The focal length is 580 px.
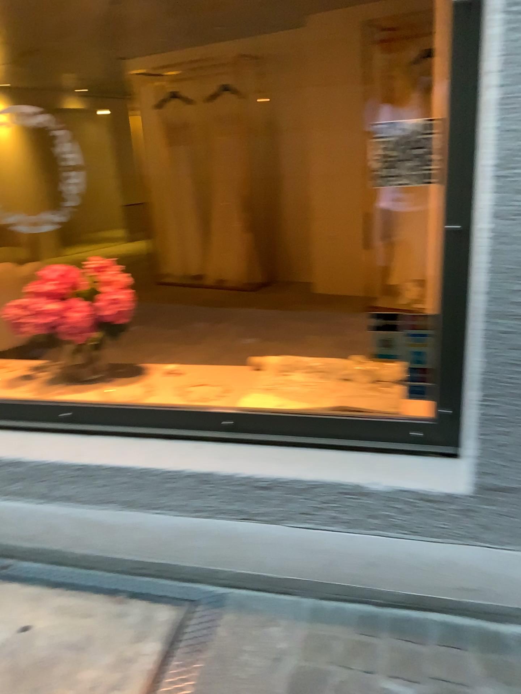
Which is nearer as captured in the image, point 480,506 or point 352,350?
point 480,506

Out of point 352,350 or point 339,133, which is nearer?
point 352,350

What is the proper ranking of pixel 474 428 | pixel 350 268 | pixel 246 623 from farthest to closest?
pixel 350 268, pixel 246 623, pixel 474 428

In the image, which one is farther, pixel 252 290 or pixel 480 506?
pixel 252 290

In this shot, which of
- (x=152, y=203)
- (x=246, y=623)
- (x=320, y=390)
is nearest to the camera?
(x=246, y=623)

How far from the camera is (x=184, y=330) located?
4.15 metres

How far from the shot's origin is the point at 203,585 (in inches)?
65.9

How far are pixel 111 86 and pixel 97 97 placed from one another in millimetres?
150

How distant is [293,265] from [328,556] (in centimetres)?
309

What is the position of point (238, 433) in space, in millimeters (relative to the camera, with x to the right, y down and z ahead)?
(-61, 281, 1719)

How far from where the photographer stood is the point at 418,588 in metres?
1.52

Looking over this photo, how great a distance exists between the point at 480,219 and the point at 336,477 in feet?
2.39

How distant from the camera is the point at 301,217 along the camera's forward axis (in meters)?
4.29

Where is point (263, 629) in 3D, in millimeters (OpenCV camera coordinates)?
(10, 757, 1511)

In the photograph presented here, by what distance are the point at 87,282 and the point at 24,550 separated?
35.0 inches

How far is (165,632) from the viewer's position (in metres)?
1.52

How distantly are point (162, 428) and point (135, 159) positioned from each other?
3350 millimetres

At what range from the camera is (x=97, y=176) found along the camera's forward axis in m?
4.70

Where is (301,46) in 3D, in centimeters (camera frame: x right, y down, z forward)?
(29, -202, 397)

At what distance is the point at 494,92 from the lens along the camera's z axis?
1.16 m

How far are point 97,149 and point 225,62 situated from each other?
4.12 feet

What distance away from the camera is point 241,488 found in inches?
61.8

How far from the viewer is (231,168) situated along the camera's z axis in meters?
4.34
